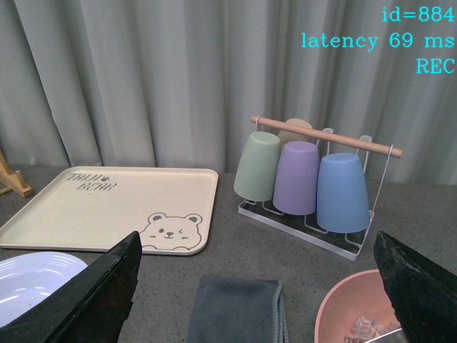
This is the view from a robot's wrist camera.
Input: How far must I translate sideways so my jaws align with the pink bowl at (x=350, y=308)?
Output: Right: 126 mm.
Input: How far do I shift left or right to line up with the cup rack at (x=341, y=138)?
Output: Right: 169 mm.
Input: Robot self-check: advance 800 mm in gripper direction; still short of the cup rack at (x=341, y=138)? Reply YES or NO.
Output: NO.
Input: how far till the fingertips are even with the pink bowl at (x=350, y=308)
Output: Approx. 122 mm.
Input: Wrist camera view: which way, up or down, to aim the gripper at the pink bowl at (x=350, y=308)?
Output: Down.
